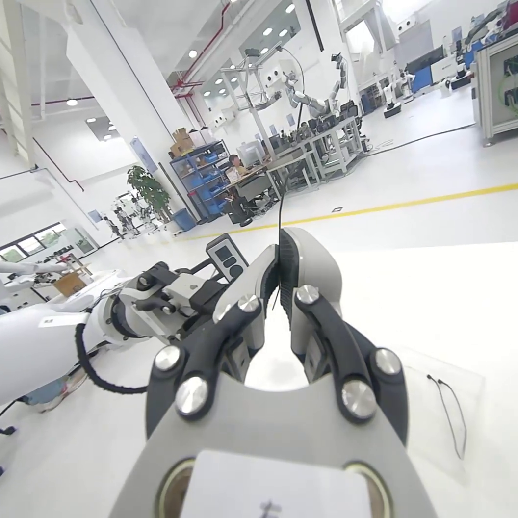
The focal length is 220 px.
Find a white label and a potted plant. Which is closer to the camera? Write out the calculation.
White label: pixel (229, 484), depth ≈ 4.4 cm
Potted plant: pixel (139, 178), depth ≈ 493.2 cm
Compare the depths: 4.4 < 493.2
Closer: white label
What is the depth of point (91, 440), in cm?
134.0
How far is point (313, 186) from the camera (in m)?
4.071
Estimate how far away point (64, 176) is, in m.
5.572
